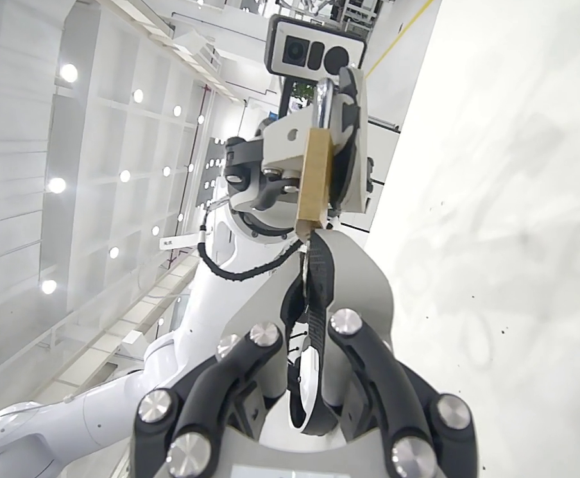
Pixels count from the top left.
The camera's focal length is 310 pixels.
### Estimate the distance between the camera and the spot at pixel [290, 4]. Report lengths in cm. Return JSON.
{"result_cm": 553}

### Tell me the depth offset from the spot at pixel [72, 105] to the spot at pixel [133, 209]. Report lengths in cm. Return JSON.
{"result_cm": 167}

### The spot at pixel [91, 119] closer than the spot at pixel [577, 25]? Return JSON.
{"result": false}

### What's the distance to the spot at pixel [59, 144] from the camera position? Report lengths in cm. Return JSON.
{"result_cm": 365}

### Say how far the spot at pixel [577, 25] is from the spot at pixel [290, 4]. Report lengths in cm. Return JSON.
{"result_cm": 669}

